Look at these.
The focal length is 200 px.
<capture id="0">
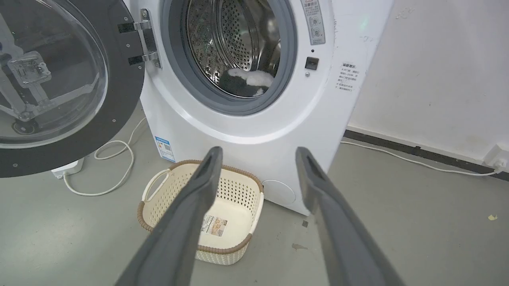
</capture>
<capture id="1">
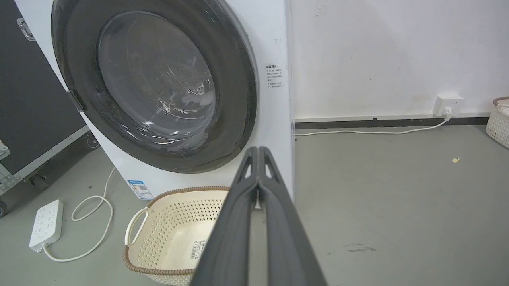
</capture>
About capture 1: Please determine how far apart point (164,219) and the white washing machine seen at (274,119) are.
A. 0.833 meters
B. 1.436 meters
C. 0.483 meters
C. 0.483 meters
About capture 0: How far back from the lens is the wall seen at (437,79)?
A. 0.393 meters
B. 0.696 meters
B. 0.696 meters
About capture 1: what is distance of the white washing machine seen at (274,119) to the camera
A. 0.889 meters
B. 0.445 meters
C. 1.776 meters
B. 0.445 meters
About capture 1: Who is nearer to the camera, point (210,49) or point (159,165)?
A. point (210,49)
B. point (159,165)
A. point (210,49)
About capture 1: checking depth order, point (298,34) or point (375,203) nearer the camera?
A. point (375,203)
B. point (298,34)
A. point (375,203)
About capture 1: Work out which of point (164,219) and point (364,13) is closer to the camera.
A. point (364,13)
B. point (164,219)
B. point (164,219)
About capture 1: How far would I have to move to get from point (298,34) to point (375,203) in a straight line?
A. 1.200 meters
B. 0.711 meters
B. 0.711 meters
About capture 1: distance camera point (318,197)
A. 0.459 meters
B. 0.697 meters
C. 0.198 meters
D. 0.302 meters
B. 0.697 meters
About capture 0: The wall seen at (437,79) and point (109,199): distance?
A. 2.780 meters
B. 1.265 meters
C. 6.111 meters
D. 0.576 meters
B. 1.265 meters
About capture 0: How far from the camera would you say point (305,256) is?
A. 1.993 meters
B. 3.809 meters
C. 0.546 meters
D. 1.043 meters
C. 0.546 meters
